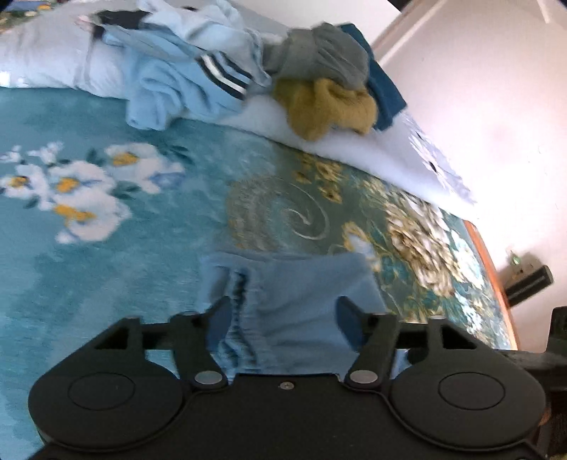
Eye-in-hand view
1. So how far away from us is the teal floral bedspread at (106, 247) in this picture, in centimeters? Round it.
19 centimeters.
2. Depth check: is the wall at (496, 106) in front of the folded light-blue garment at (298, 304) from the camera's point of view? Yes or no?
No.
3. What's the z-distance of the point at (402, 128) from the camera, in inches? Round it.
30 inches.
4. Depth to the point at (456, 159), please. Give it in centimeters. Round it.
182 centimeters.
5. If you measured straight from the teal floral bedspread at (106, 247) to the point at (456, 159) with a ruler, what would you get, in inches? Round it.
93 inches.
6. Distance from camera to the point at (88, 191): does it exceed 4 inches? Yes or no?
Yes.
